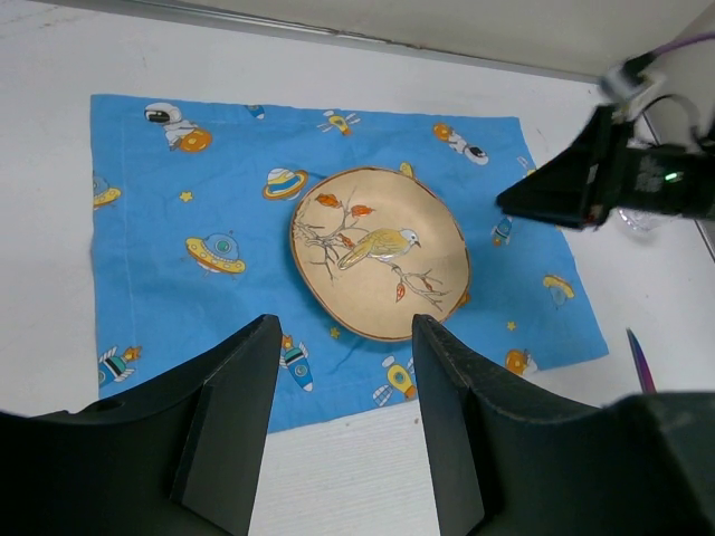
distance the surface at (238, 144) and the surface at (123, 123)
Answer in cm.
11.4 centimeters

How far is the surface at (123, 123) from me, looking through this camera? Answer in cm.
43.9 centimeters

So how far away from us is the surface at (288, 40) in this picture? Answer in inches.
22.1 inches

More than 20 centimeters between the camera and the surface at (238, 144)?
Yep

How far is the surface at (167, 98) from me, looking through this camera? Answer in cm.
46.8 centimeters

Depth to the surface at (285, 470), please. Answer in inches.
14.6 inches

